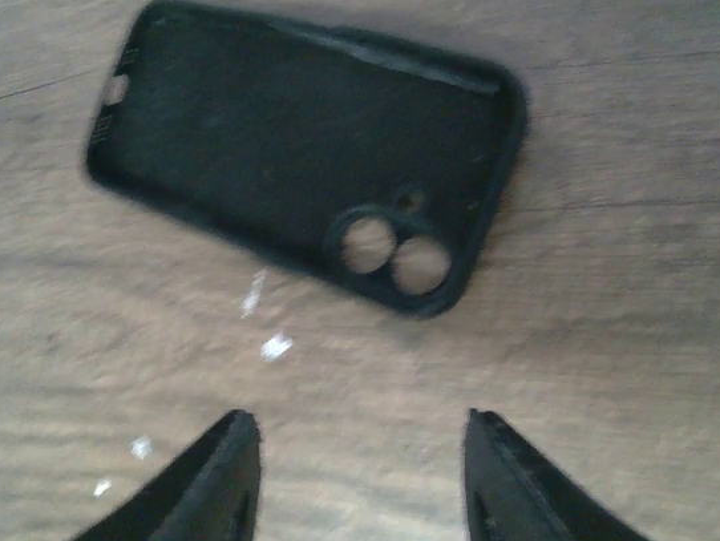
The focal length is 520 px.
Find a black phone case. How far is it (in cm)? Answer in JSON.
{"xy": [271, 132], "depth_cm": 17.1}
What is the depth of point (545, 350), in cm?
13.9
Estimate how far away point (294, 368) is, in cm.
16.4
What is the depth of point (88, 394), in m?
0.192
